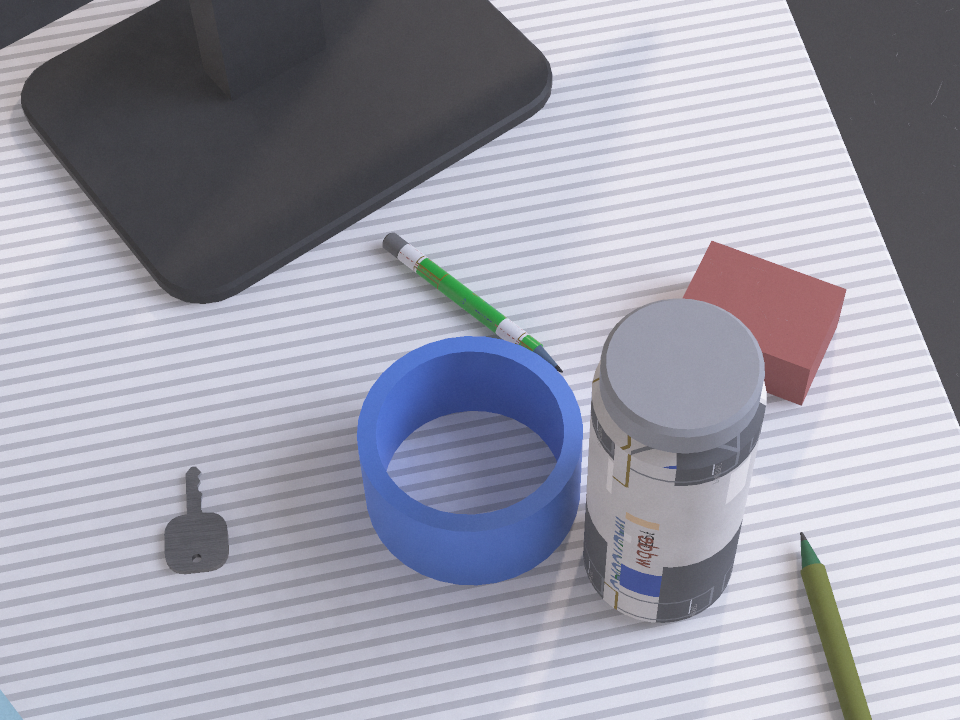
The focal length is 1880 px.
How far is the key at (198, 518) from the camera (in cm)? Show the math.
Actual span ≈ 2.2 cm
Edge pixels: (170, 521), (222, 517)
Apparent span = √((222 - 170)² + (521 - 517)²) = 52 px
Depth = focal length × actual span / apparent span = 1880 × 2.2 / 52 = 79.5 cm
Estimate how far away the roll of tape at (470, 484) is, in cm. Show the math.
Actual span ≈ 10.2 cm
Edge pixels: (470, 336), (470, 584)
Apparent span = 584 - 336 = 248 px
Depth = focal length × actual span / apparent span = 1880 × 10.2 / 248 = 77.3 cm
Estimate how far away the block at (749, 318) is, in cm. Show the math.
Actual span ≈ 6.5 cm
Edge pixels: (684, 294), (826, 348)
Apparent span = √((826 - 684)² + (348 - 294)²) = 152 px
Depth = focal length × actual span / apparent span = 1880 × 6.5 / 152 = 80.4 cm
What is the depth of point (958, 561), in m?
0.78
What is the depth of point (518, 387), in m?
0.79
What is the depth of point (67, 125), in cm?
89.9
